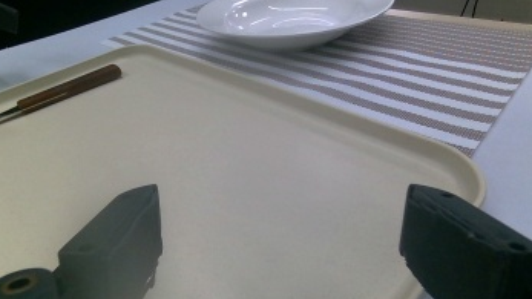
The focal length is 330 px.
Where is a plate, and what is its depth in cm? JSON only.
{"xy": [295, 17], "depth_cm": 41.2}
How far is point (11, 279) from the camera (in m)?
0.061
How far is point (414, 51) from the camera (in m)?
0.318
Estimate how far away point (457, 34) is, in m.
0.338
